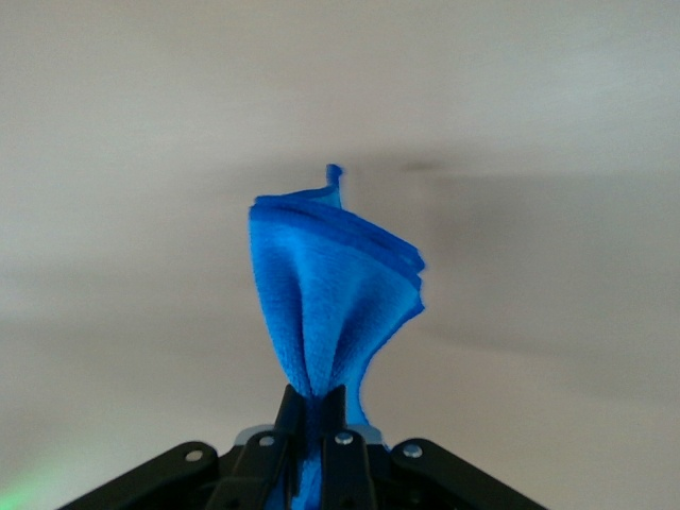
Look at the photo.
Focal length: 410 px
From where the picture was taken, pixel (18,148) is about 45.6 cm away.
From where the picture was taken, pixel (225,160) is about 37.4 cm away.
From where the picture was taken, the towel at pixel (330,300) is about 14.4 cm away.
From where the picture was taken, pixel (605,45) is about 26.1 cm away.
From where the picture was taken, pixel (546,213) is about 29.9 cm away.
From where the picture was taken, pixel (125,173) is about 41.5 cm away.
